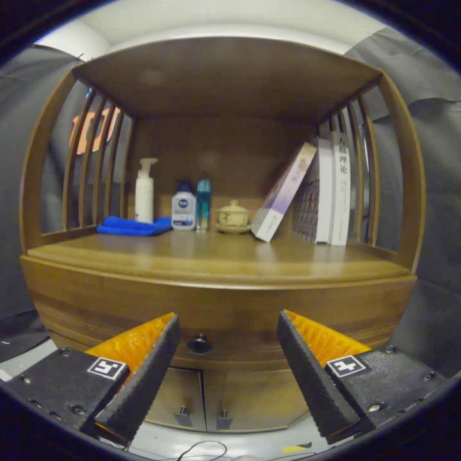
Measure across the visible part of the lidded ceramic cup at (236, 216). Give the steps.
Real span ≈ 7.8 cm
Edge pixels: (217, 215), (251, 218)
Span in pixels = √((251 - 217)² + (218 - 215)²) = 34 px
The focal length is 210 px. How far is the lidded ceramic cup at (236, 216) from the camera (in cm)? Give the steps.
Depth = focal length · real span / span in pixels = 210 · 7.8 / 34 = 48.2 cm
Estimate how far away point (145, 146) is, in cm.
50.4
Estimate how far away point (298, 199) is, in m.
0.491
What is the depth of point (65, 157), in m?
0.798
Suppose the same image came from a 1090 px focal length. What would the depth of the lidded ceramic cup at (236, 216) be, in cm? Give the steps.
Depth = focal length · real span / span in pixels = 1090 · 7.8 / 34 = 250.1 cm
